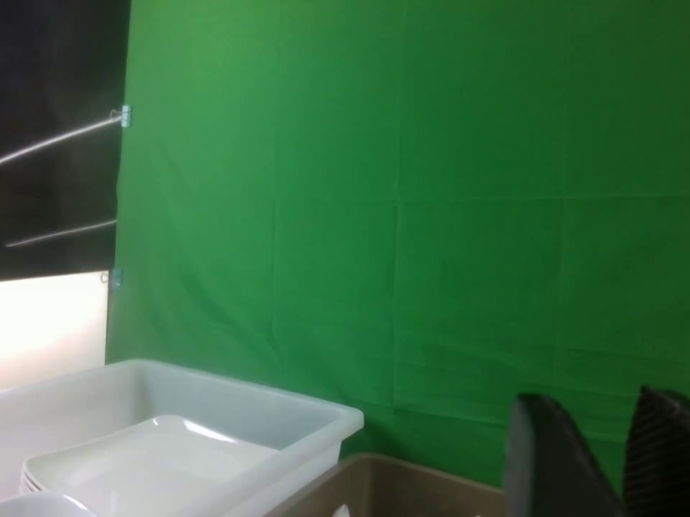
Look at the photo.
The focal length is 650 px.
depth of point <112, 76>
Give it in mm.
The camera is 1078 mm from point <112, 76>.
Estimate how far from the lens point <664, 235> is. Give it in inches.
About 24.8 in from the camera.
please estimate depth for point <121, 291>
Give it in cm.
Roughly 102.8 cm.
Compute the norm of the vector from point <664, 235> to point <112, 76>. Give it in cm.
It's about 86.4 cm.
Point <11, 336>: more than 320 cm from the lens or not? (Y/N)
N.
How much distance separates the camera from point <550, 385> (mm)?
That's 696 mm.
